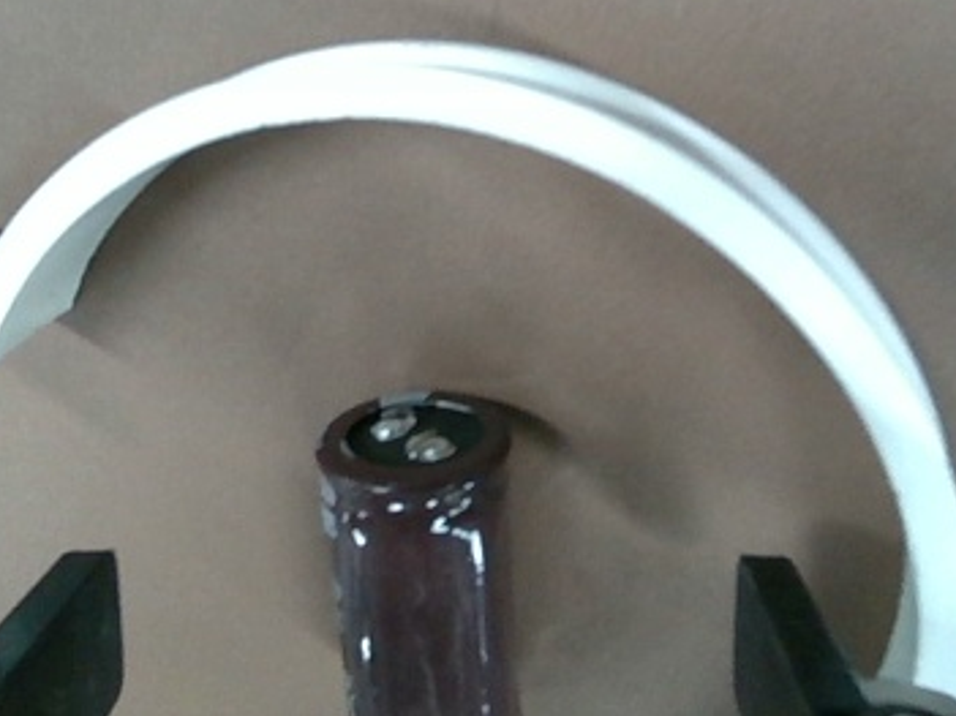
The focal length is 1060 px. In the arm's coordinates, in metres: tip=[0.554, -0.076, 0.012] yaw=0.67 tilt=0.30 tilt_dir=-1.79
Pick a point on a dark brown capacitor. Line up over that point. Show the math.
Dark brown capacitor: pixel (423, 613)
Where the gripper would land: (427, 614)
Gap right in the image ≈ 0.002 m
Gap up in the image ≈ 0.004 m
Image right, in the arm's axes = (cos(yaw), sin(yaw)) = (cos(0.67), sin(0.67)) = (0.784, 0.621)
Image up, in the arm's axes = (-sin(yaw), cos(yaw)) = (-0.621, 0.784)
Move = gap right * image right + gap up * image up = 0.002 * (0.784, 0.621) + 0.004 * (-0.621, 0.784) = (-0.001, 0.004) m
Goal = tip + move = (0.554, -0.076) + (-0.001, 0.004) = (0.553, -0.072) m
Distance to move = sqrt((-0.001)^2 + 0.004^2) = 0.004 m
Lined up already (within 0.02 m)? 0.004 < 0.02, so yes
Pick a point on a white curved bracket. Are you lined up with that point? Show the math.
White curved bracket: pixel (518, 107)
Where the gripper would land: (427, 614)
Gap right in the image ≈ 0.017 m
Gap up in the image ≈ 0.081 m
Image right, in the arm's axes = (cos(yaw), sin(yaw)) = (cos(0.67), sin(0.67)) = (0.784, 0.621)
Image up, in the arm's axes = (-sin(yaw), cos(yaw)) = (-0.621, 0.784)
Move = gap right * image right + gap up * image up = 0.017 * (0.784, 0.621) + 0.081 * (-0.621, 0.784) = (-0.037, 0.074) m
Goal = tip + move = (0.554, -0.076) + (-0.037, 0.074) = (0.517, -0.002) m
Distance to move = sqrt((-0.037)^2 + 0.074^2) = 0.083 m
Lined up (within 0.02 m)? 0.083 >= 0.02, so no
